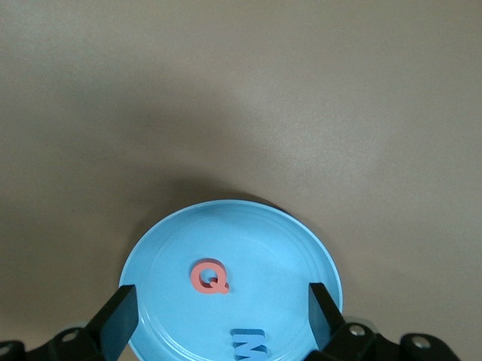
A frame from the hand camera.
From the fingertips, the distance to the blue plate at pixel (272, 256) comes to 11 centimeters.
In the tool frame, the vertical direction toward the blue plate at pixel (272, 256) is down.
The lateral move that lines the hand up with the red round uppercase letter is 1 centimeter left.
